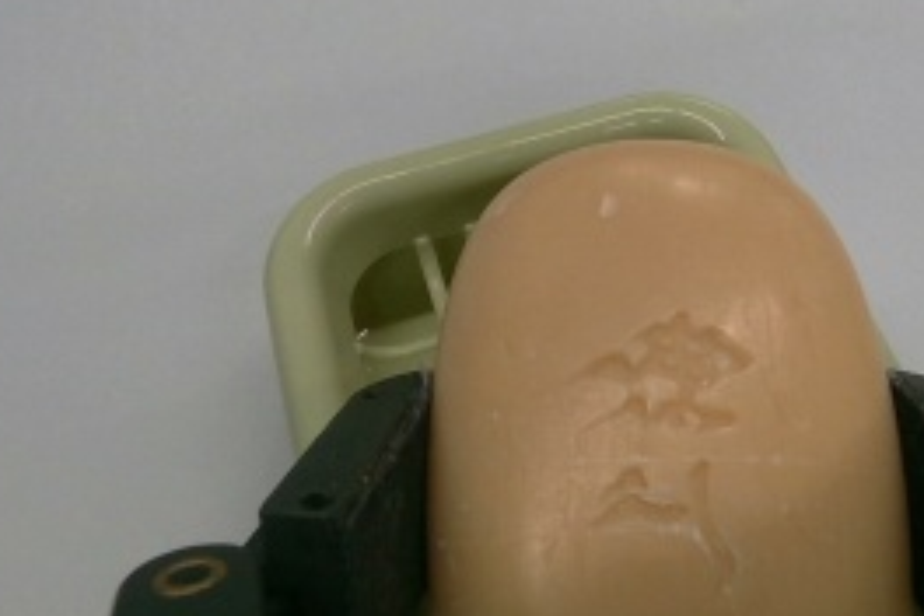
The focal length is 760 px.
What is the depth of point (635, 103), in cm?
12.8
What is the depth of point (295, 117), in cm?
16.6
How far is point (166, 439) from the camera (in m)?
0.14
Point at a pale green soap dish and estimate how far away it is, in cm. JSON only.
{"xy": [369, 243], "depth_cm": 12.5}
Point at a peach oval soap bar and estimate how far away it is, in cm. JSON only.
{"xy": [666, 505], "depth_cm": 7.4}
